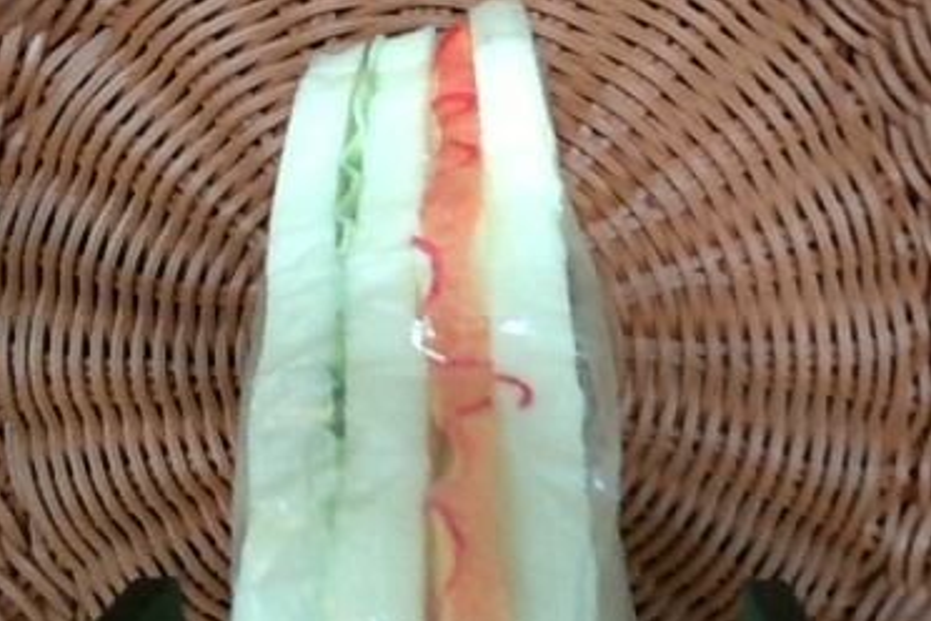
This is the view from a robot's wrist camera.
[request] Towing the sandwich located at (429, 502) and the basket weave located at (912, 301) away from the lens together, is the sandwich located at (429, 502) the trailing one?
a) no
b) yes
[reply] b) yes
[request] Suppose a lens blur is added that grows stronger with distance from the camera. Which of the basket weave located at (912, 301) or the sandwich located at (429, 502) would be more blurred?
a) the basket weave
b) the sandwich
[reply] a) the basket weave
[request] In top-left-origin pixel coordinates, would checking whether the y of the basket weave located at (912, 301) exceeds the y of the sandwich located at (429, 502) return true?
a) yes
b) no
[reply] b) no
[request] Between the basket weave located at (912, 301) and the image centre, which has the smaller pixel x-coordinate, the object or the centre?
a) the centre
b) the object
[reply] a) the centre
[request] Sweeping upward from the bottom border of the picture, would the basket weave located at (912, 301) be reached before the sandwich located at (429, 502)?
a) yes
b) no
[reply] b) no
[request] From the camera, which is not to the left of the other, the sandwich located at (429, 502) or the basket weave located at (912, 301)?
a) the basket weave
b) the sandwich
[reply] a) the basket weave
